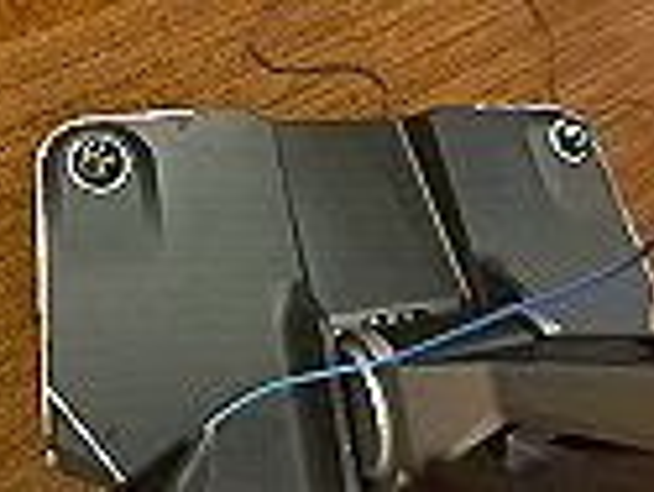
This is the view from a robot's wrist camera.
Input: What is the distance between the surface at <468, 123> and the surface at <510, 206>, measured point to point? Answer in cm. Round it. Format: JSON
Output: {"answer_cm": 11}
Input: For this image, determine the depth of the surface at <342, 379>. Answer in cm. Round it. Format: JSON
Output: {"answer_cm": 37}
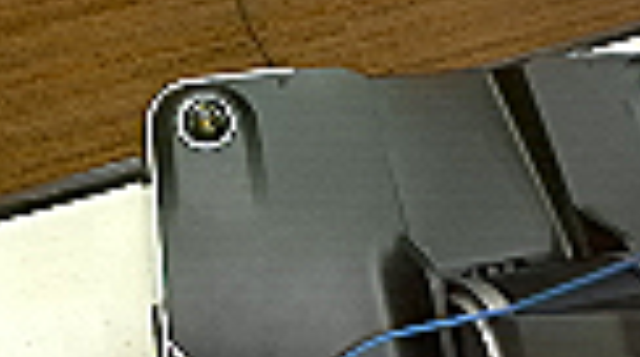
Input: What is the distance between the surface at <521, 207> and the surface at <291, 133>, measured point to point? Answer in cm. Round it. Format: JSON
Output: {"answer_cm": 26}
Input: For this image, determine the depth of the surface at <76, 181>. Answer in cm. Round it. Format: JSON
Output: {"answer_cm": 67}
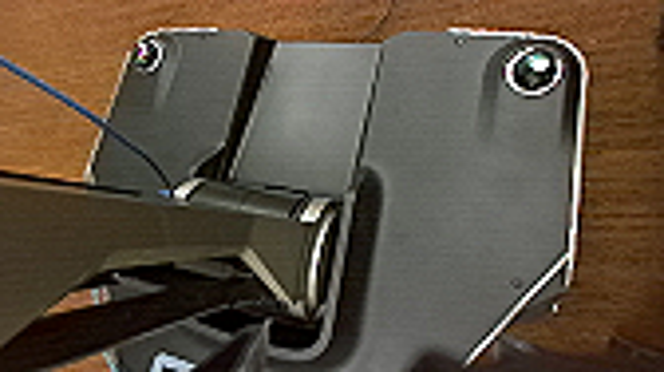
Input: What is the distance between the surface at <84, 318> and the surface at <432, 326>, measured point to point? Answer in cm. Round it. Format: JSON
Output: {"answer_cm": 31}
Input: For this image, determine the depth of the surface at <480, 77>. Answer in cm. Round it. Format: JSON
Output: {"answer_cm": 42}
